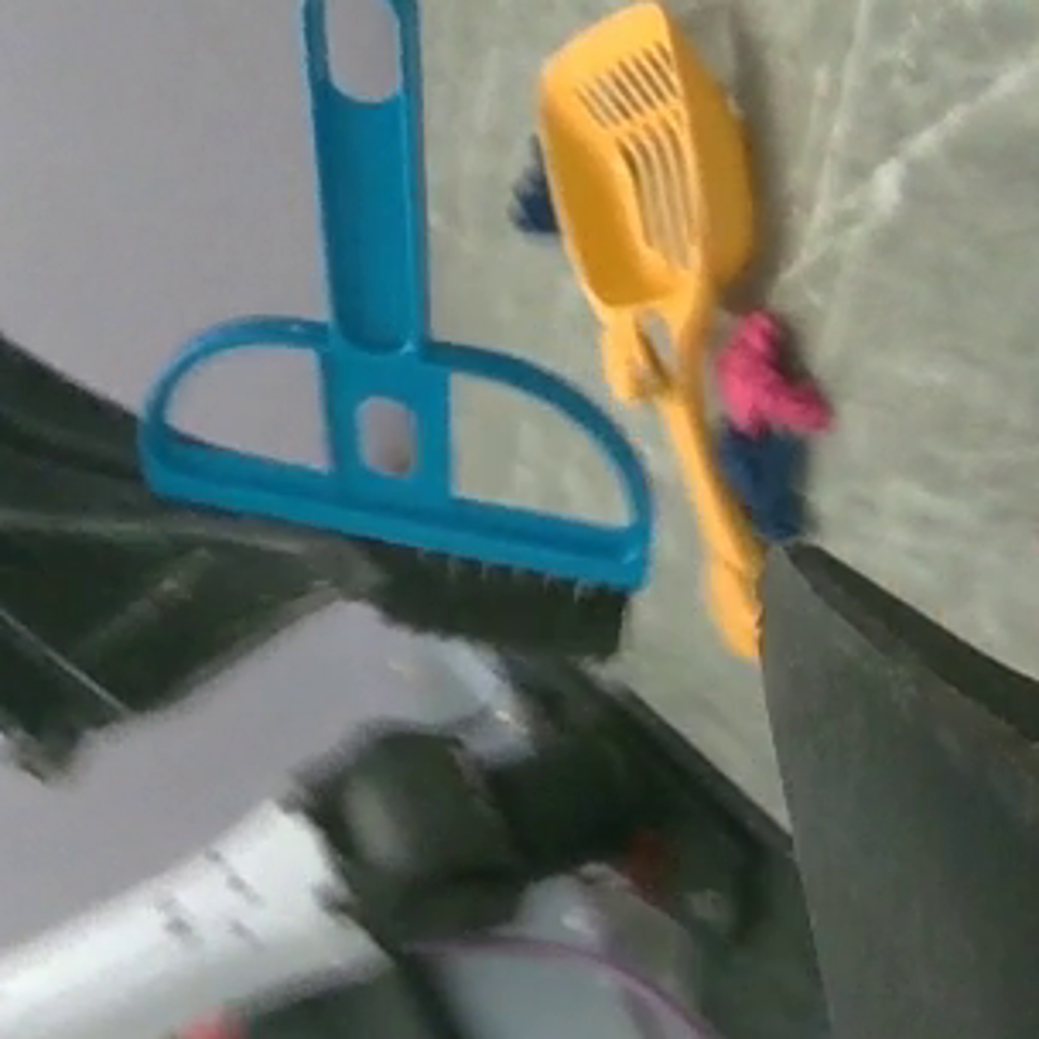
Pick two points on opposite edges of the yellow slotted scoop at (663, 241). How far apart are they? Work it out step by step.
Actual span ≈ 24.1 cm
Endpoints: (613, 13), (756, 654)
Apparent span = √((756 − 613)² + (654 − 13)²) = 657 px
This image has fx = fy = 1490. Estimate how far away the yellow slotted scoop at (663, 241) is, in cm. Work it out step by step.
Distance = focal length × actual span ÷ apparent span = 1490 × 24.1 ÷ 657 = 54.7 cm
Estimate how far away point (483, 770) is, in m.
0.655
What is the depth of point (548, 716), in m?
0.730
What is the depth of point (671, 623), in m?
0.632
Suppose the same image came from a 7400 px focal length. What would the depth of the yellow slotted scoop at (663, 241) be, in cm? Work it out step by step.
Distance = focal length × actual span ÷ apparent span = 7400 × 24.1 ÷ 657 = 271.4 cm
